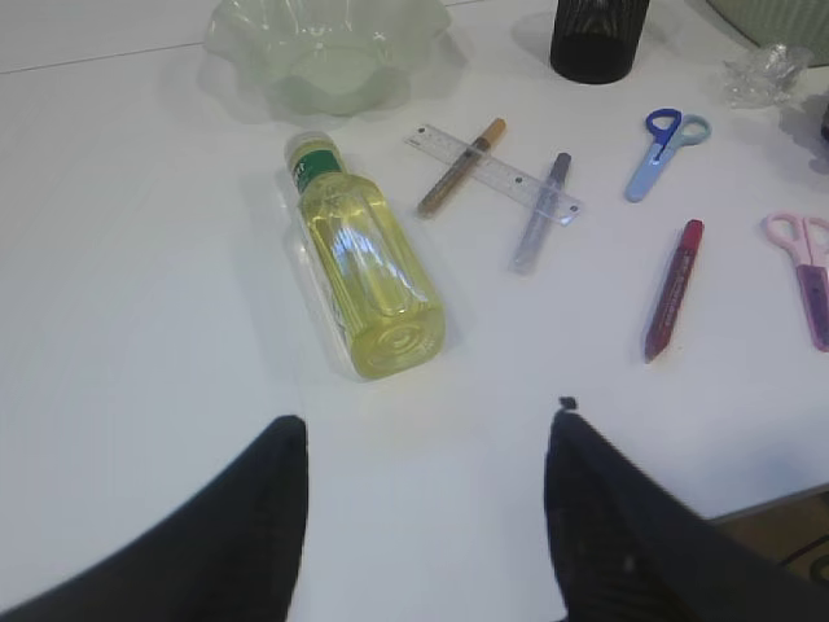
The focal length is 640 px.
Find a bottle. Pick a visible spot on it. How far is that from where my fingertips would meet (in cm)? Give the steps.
Where the fingertips would meet: pixel (427, 457), depth ≈ 12.0 cm
Bottle: pixel (386, 307), depth ≈ 36.9 cm
Ahead = object depth − fingertip depth = 36.9 − 12.0 = 24.9 cm
Right of the fingertips ≈ -1.9 cm
Down from the fingertips ≈ -2.1 cm
Distance = √(ahead² + right² + down²) = √(24.9² + (-1.9)² + (-2.1)²) = 25.1 cm
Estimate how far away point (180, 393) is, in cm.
40.1
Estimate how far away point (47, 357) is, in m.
0.42
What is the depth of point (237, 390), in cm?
40.2
